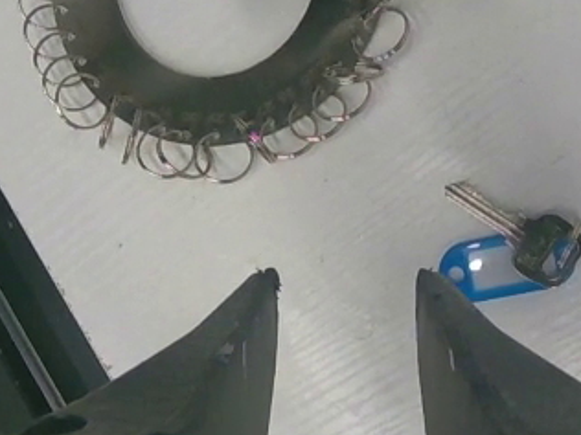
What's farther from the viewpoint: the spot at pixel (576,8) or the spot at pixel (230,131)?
The spot at pixel (230,131)
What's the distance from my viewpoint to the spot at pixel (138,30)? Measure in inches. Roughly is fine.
12 in
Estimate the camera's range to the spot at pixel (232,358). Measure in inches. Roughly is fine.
4 in
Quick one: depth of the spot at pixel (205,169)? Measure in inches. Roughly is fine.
11 in
